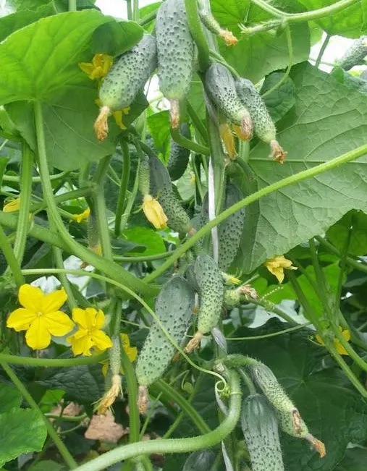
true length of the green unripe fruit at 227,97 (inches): 2.3
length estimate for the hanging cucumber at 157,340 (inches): 3.9
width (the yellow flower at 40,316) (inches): 1.9
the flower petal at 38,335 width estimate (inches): 0.7
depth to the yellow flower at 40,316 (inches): 30.5
